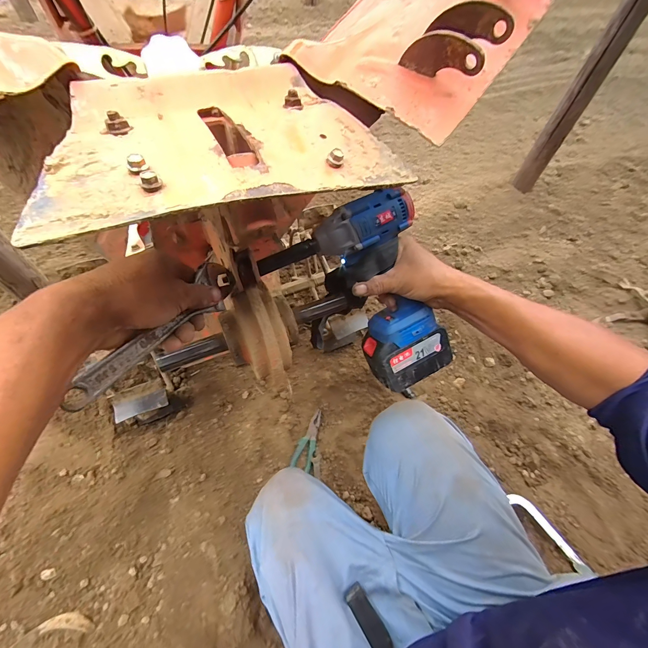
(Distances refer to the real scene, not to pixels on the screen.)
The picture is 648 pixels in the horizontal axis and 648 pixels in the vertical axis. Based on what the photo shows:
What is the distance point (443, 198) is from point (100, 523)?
53.90 inches

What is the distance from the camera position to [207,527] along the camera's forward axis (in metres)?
0.68

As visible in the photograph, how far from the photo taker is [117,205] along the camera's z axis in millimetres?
158

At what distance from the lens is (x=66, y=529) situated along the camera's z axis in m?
0.61

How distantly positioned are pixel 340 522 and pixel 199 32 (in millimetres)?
880

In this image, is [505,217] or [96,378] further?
[505,217]

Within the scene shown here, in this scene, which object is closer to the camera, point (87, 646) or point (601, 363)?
point (601, 363)

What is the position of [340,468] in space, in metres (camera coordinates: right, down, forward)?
(0.044, 0.378, 0.823)

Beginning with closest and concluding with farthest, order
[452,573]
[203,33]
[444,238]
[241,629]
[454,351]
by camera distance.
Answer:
1. [452,573]
2. [203,33]
3. [241,629]
4. [454,351]
5. [444,238]

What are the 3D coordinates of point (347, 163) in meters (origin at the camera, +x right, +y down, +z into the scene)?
(0.016, -0.107, 0.210)

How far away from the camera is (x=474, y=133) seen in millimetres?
1383

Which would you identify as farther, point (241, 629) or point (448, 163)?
point (448, 163)

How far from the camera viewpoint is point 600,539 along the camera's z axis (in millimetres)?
694

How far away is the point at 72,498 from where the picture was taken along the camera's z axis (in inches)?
24.44

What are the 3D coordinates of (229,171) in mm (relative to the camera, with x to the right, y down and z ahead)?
(-54, -87, 179)

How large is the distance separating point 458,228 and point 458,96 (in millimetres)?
1037

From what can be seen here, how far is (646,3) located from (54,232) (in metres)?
1.49

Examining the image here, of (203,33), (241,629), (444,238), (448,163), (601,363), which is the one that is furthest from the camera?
(448,163)

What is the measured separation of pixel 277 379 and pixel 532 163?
1350 millimetres

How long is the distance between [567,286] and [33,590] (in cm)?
167.8

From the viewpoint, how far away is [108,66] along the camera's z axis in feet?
1.09

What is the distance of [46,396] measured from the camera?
6.84 inches

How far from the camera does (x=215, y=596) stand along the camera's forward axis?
25.03 inches
